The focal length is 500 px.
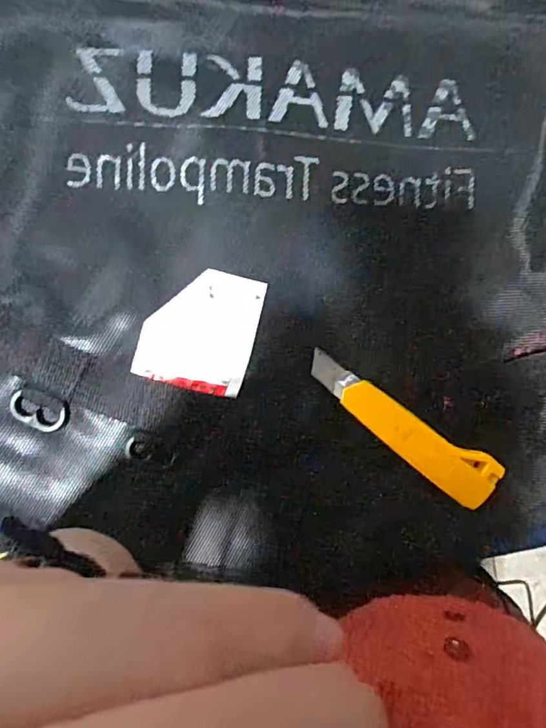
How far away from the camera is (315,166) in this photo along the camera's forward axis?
38.6cm

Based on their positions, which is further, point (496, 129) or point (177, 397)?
point (496, 129)

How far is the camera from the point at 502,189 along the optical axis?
0.40m

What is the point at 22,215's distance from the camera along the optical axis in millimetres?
384

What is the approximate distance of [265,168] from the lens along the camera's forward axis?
14.88 inches

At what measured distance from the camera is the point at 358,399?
0.36 metres

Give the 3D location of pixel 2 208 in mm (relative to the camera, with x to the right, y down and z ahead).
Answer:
(-203, -117, 377)

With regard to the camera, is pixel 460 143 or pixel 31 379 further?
pixel 460 143

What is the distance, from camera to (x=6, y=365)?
0.36 metres

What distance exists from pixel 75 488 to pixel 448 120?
39.8 cm

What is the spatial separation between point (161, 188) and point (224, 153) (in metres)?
0.05

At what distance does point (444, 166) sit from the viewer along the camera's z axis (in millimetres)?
394

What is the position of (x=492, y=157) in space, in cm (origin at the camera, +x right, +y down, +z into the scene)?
(17.4, -16.4, 39.8)

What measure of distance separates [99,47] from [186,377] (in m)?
0.26

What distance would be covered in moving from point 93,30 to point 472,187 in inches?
12.34

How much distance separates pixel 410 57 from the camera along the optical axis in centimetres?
39.4

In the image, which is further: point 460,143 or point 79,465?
point 460,143

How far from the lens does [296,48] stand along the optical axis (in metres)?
0.38

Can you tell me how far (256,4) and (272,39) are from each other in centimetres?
3.6

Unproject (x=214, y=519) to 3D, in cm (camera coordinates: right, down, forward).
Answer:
(-4.2, 11.2, 36.1)

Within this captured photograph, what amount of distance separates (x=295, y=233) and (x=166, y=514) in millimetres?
227
